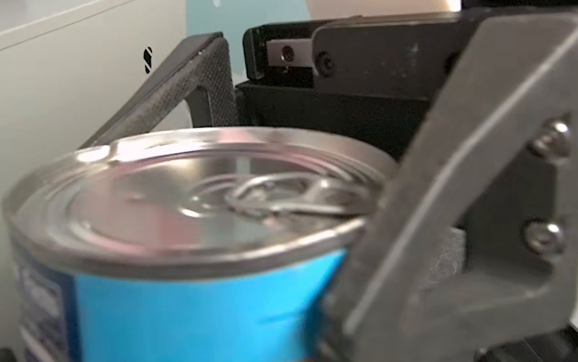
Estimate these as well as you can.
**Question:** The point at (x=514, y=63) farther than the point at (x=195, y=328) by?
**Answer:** About 2.5 cm.

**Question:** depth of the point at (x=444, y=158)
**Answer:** About 8.1 cm.

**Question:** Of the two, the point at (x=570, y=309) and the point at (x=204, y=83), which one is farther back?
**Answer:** The point at (x=204, y=83).

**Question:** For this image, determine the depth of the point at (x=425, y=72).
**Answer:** About 12.2 cm.

